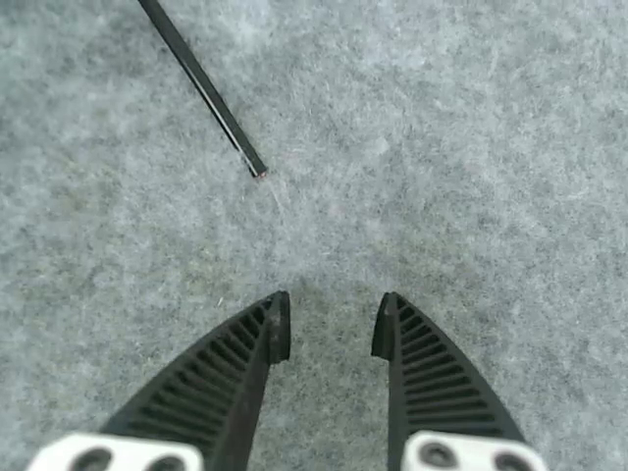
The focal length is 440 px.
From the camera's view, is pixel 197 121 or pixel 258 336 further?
pixel 197 121

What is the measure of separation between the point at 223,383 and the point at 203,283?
5.1 centimetres

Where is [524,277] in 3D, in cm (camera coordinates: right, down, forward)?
(7.6, 1.5, 16.7)

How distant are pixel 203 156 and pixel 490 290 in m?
0.111

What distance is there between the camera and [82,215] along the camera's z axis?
5.22 inches

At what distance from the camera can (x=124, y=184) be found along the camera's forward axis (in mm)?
137

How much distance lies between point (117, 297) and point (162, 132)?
0.174 feet

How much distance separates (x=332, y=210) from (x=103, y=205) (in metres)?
0.072

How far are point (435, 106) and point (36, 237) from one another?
5.53 inches

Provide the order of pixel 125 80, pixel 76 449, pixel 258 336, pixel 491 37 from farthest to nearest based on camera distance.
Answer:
pixel 491 37
pixel 125 80
pixel 258 336
pixel 76 449

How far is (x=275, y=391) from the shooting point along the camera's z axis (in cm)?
13.8

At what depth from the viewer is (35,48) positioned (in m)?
0.136

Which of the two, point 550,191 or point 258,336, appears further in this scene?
point 550,191

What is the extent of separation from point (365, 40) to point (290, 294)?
0.322 feet

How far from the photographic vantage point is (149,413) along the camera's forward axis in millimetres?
82

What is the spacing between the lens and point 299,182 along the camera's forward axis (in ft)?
0.493

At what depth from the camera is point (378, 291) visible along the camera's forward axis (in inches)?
5.96

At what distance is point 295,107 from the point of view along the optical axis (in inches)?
6.07

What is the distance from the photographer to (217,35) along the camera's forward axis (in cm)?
15.2

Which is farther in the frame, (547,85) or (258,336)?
(547,85)

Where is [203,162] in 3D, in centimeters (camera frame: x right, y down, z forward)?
(-3.8, -2.4, 14.3)

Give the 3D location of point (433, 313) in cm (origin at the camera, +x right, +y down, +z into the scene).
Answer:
(3.9, 2.7, 15.5)

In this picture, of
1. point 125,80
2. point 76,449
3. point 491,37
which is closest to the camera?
point 76,449
